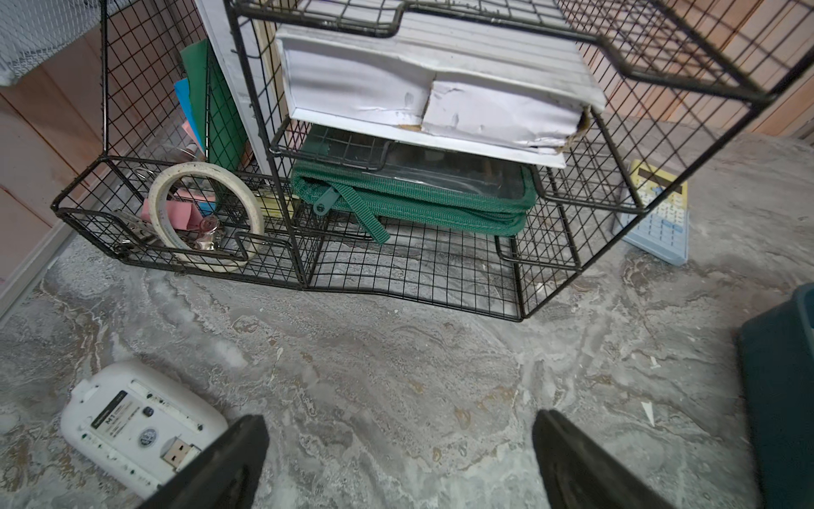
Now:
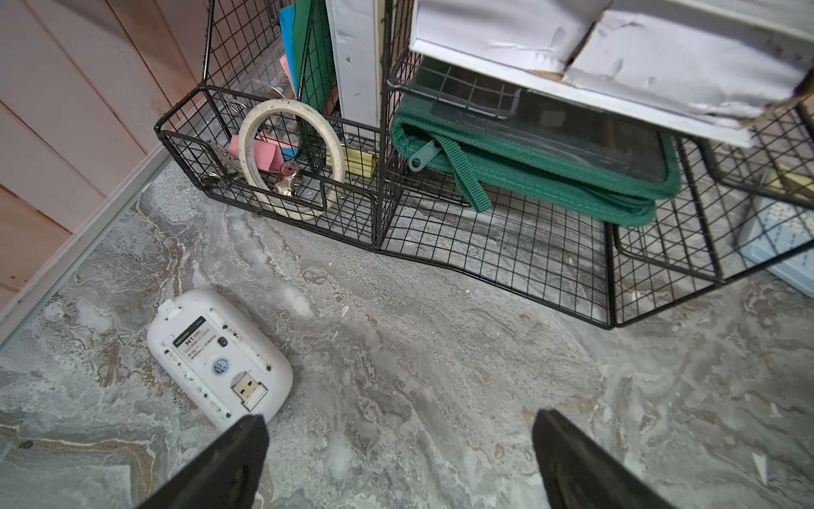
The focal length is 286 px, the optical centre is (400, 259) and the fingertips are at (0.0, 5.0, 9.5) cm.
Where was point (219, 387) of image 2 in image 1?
[147, 459]
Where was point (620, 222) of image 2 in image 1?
[498, 233]
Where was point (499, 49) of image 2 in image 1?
[365, 111]
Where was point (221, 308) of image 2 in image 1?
[144, 377]
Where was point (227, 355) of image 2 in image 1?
[154, 425]
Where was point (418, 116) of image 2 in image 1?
[313, 169]
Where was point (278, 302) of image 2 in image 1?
[209, 358]
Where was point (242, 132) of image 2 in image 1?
[151, 197]
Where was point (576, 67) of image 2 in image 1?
[427, 121]
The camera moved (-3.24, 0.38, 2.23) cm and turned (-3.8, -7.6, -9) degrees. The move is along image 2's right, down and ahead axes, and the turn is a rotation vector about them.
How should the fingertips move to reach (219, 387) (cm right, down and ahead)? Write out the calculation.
In image 1: (147, 459)
Lens distortion: small
With the camera's turn undone = (147, 459) rotated by (3.8, 7.6, 9) degrees = (193, 381)
Disparity in x = 193 - 219 = -26 px
Pixels from centre = 193 - 400 = -207 px
Depth = (focal length * move right - pixels from centre * move ahead) / disparity = (286 * (-3.24) - (-207) * 2.23) / (-26) = (-926.64 - (-461.61)) / (-26) = -465.03 / (-26) = 17.9 cm
Right of the camera ~ -11.3 cm
Down from the camera ~ 7.5 cm
From the fingertips = (right, down, depth) - fingertips = (-11.3, 7.5, 17.9) - (0.0, 5.0, 9.5) = (-11.3, 2.5, 8.4) cm
Is that point where the fingertips would close? no
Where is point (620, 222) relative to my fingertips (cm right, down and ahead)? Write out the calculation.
In image 1: (498, 233)
Lens distortion: small
With the camera's turn undone = (498, 233) rotated by (3.8, 7.6, 9) degrees = (548, 232)
Disparity in x = 548 - 620 = -72 px
Pixels from centre = 548 - 400 = 148 px
Depth = (focal length * move right - pixels from centre * move ahead) / disparity = (286 * (-3.24) - 148 * 2.23) / (-72) = (-926.64 - 330.04) / (-72) = -1256.68 / (-72) = 17.5 cm
Right of the camera = (x - centre x) * depth / focal length = (620 - 400) * 17.5 / 286 = 13.5 cm
Down from the camera = (y - centre y) * depth / focal length = (222 - 259) * 17.5 / 286 = -2.3 cm
From the fingertips = (right, down, depth) - fingertips = (13.5, -2.3, 17.5) - (0.0, 5.0, 9.5) = (13.5, -7.3, 8.0) cm
Is that point where the fingertips would close? no
